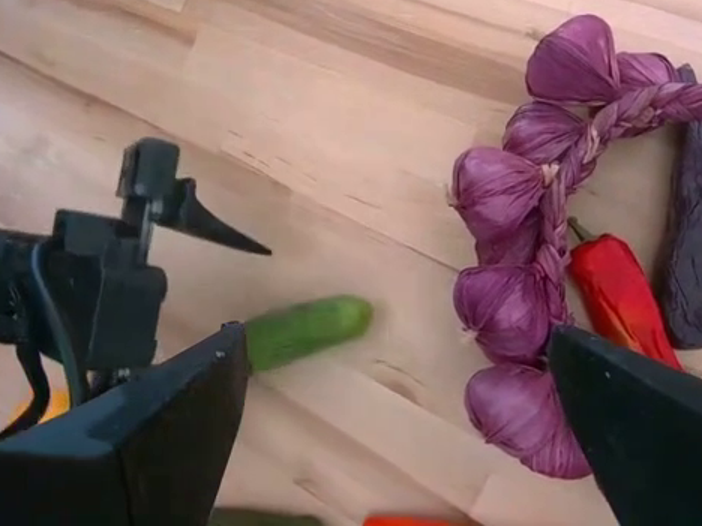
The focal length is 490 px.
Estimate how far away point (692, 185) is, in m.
0.272
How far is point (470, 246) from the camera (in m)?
0.323
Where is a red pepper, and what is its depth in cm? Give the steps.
Position in the image: (620, 292)
Opposite edges: (587, 311), (648, 284)
Apparent span = sqrt((648 - 587)^2 + (311 - 284)^2) = 67 px
Actual span ≈ 3.5 cm
Distance from the camera = focal length * actual span / apparent span = 490 * 3.5 / 67 = 25.6 cm
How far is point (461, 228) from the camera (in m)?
0.326
